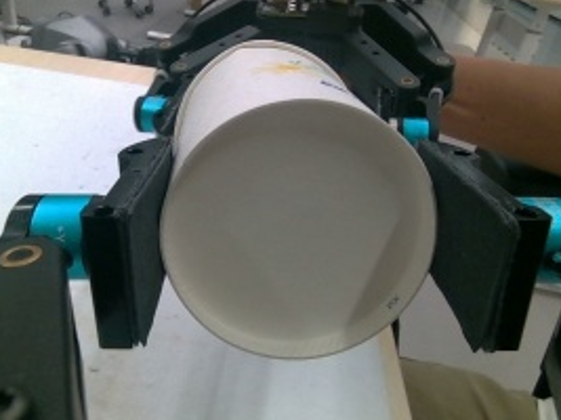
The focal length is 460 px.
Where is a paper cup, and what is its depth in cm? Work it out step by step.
Position in the image: (299, 204)
Edges: (189, 308), (374, 116)
Span in the image = √((374 − 189)² + (308 − 116)²) = 267 px
True span ≈ 4.8 cm
Distance = focal length × true span / span in the image = 460 × 4.8 / 267 = 8.3 cm
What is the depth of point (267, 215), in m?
0.081
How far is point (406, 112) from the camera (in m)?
0.173
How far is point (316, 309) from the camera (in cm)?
8.7
